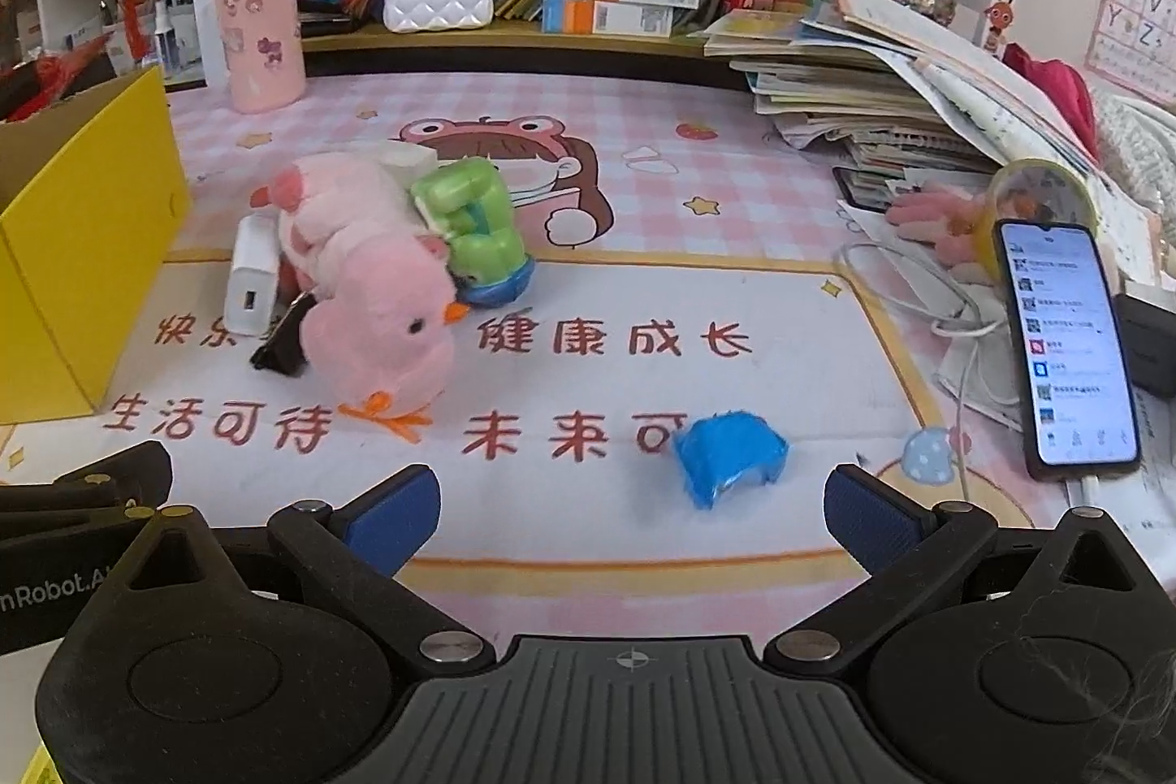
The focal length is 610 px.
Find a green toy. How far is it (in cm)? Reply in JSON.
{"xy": [462, 201], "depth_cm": 26.9}
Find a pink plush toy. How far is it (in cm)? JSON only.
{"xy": [381, 340], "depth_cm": 20.6}
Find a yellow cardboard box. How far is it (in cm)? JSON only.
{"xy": [128, 216], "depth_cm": 27.0}
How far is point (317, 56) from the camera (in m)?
0.64
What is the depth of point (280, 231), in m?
0.27
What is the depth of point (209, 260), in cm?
32.4
